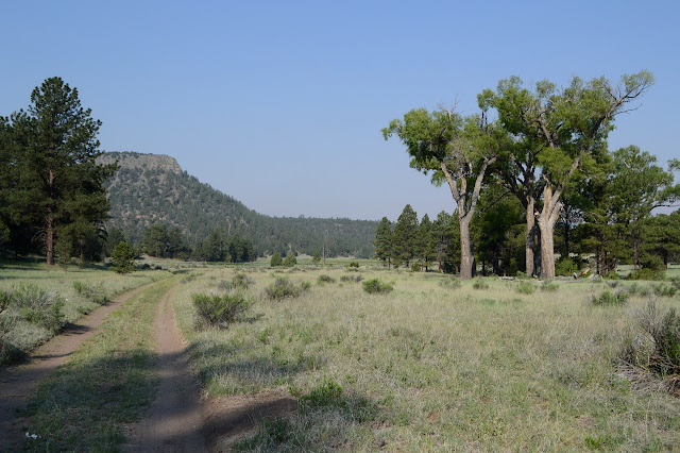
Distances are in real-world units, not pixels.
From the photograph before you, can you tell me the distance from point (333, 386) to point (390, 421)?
117 centimetres

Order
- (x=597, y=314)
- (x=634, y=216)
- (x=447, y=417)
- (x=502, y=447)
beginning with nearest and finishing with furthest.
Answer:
1. (x=502, y=447)
2. (x=447, y=417)
3. (x=597, y=314)
4. (x=634, y=216)

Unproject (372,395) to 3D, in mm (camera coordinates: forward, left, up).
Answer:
(6496, -477, -2479)

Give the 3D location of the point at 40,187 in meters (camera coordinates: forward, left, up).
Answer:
(43.44, 29.44, 3.82)

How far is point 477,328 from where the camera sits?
1067 centimetres

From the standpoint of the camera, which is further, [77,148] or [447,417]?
[77,148]

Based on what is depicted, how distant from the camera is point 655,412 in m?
5.27

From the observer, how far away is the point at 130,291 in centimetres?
2728

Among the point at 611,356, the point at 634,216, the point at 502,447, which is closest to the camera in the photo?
the point at 502,447

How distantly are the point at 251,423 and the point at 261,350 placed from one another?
3.85 m

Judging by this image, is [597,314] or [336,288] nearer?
[597,314]

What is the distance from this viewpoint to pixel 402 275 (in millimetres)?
38562

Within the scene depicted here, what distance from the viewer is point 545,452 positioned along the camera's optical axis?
14.5ft

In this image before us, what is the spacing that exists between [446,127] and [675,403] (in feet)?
96.8

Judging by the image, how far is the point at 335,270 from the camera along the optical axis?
2184 inches

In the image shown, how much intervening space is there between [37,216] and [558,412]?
169 feet

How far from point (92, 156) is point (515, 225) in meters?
46.2

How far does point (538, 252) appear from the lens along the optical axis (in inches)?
1378

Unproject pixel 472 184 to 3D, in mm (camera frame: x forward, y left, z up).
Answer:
(35500, -10640, 3376)

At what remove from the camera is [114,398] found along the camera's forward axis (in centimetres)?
715

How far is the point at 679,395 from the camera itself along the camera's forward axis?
19.6 ft

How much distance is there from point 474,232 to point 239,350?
143 ft

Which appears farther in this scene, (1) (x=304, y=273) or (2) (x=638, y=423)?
(1) (x=304, y=273)
